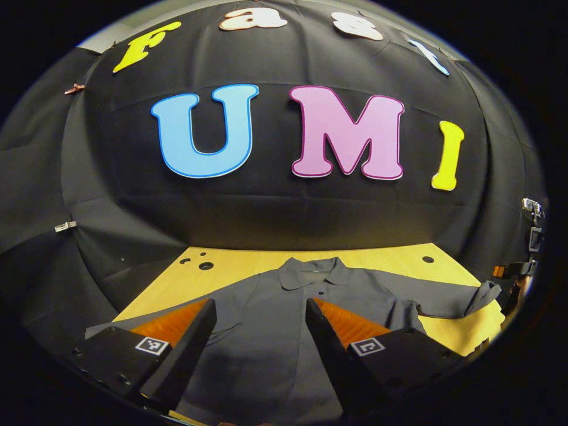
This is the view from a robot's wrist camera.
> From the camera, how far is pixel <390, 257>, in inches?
25.3 inches
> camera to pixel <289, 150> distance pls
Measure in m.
0.513 meters
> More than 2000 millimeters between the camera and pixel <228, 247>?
no
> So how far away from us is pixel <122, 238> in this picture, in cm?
56.0 centimeters
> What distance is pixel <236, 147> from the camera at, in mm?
502 millimeters
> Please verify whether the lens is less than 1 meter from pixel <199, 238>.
yes
